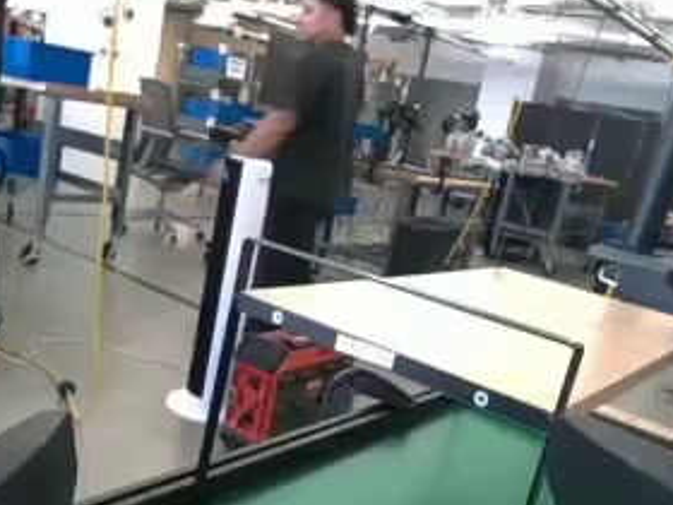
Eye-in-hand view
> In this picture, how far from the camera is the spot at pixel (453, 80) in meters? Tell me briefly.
4.19m.
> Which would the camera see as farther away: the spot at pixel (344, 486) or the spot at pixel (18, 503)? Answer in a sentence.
The spot at pixel (344, 486) is the more distant one.
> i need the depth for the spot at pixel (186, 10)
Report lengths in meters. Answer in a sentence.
It's about 4.09m away.
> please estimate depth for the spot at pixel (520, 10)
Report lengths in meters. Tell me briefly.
Close to 4.08m.
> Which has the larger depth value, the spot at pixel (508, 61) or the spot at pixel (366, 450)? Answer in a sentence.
The spot at pixel (508, 61), it's more distant.
